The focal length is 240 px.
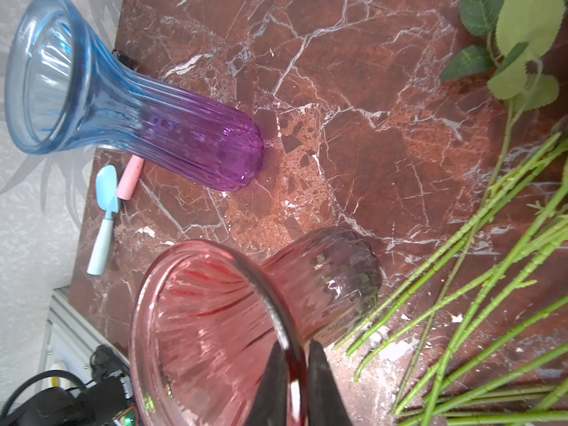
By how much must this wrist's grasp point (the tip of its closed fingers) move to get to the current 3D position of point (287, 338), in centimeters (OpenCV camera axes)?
(-0.4, -1.0, -1.1)

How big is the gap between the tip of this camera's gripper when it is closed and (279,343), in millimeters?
13

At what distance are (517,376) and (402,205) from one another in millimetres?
175

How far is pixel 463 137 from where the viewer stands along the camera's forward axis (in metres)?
0.238

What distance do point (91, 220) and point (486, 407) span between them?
0.712 metres

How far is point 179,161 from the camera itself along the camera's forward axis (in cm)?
25.3

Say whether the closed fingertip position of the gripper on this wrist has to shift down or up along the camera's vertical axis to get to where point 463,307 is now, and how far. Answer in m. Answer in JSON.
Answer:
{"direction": "down", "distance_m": 0.040}

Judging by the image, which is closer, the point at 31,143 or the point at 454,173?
the point at 31,143

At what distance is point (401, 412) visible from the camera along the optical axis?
25.6cm

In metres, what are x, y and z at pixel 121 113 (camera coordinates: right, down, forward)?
(-0.121, -0.069, 0.184)

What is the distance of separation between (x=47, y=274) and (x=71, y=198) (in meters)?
0.180

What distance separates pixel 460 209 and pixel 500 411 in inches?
7.22

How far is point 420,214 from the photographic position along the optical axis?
25.4cm

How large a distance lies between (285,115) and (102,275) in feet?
1.622

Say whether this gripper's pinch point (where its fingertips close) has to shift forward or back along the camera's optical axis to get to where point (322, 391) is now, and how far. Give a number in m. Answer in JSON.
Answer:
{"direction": "back", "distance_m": 0.027}

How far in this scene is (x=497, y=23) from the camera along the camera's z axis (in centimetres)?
20.0

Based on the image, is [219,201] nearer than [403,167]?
No

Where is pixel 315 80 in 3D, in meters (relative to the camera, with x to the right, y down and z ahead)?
(0.041, -0.162, 0.313)

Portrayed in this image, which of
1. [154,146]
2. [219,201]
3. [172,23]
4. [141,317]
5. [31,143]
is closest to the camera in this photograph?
[141,317]

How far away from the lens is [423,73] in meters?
0.256

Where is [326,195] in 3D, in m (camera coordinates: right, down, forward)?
(0.054, -0.021, 0.303)

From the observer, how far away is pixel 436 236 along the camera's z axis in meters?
0.248

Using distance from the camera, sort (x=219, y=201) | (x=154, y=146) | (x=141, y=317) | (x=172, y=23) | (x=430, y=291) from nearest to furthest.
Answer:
(x=141, y=317) → (x=154, y=146) → (x=430, y=291) → (x=219, y=201) → (x=172, y=23)

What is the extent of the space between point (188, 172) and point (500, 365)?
369 millimetres

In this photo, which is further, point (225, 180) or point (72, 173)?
point (72, 173)

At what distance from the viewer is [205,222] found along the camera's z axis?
39.3cm

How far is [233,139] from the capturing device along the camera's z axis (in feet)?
0.964
